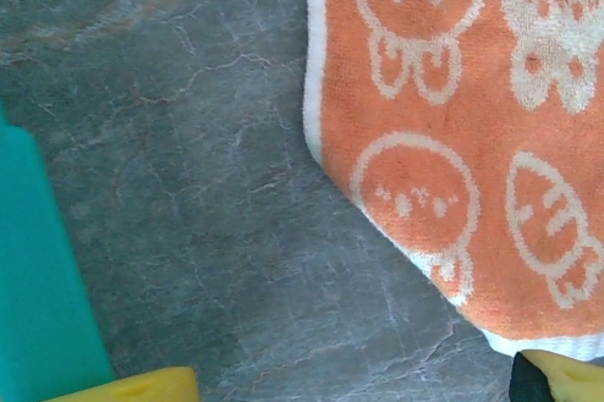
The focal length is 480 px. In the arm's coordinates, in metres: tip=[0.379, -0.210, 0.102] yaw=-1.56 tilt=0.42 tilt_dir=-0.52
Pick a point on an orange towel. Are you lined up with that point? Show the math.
Orange towel: pixel (525, 72)
Going straight down, the gripper lands at: (302, 270)
Error right in the picture: about 0.088 m
Error up in the picture: about 0.074 m
Picture right, in the arm's axes = (cos(yaw), sin(yaw)) = (cos(-1.56), sin(-1.56)) = (0.011, -1.000)
Picture up, in the arm's axes = (-sin(yaw), cos(yaw)) = (1.000, 0.011)
Move = error right * picture right + error up * picture up = 0.088 * (0.011, -1.000) + 0.074 * (1.000, 0.011) = (0.075, -0.087) m
Target = tip + move = (0.379, -0.210) + (0.075, -0.087) = (0.454, -0.297) m
Length of the move = sqrt(0.075^2 + (-0.087)^2) = 0.115 m
Lined up (within 0.02 m)? 0.115 >= 0.02, so no
